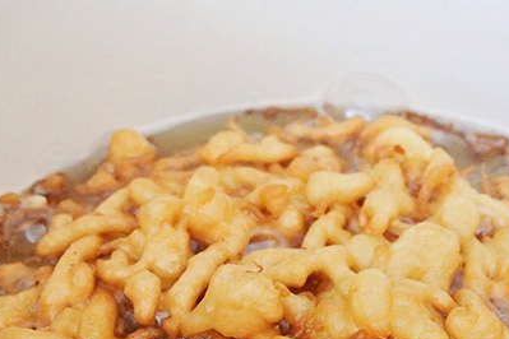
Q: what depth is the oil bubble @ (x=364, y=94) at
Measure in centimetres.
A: 48.9
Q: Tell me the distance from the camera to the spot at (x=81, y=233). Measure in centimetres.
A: 40.9
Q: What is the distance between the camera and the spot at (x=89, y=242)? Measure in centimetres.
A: 40.3
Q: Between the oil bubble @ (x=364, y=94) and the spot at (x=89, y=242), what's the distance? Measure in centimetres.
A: 12.3
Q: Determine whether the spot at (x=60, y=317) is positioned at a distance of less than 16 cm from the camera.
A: No
